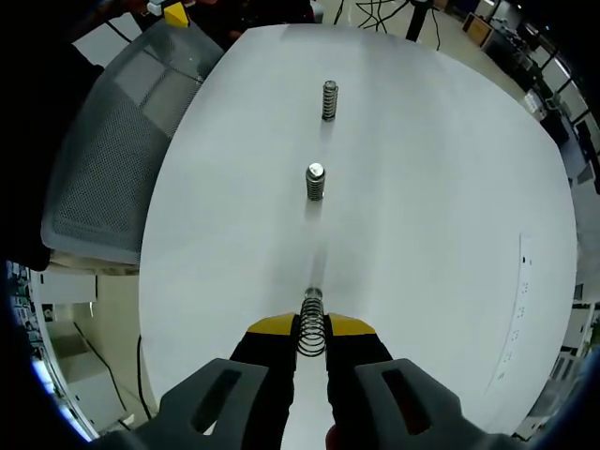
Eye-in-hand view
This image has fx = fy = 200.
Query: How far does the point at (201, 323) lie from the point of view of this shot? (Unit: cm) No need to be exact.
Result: About 18 centimetres
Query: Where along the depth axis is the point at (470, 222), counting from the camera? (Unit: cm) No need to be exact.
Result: About 19 centimetres
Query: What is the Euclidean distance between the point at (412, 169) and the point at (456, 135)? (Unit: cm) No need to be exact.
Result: About 12 centimetres
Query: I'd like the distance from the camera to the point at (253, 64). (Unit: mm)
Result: About 245 millimetres
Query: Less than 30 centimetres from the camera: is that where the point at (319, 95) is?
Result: Yes
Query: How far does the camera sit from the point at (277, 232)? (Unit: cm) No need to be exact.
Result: About 20 centimetres
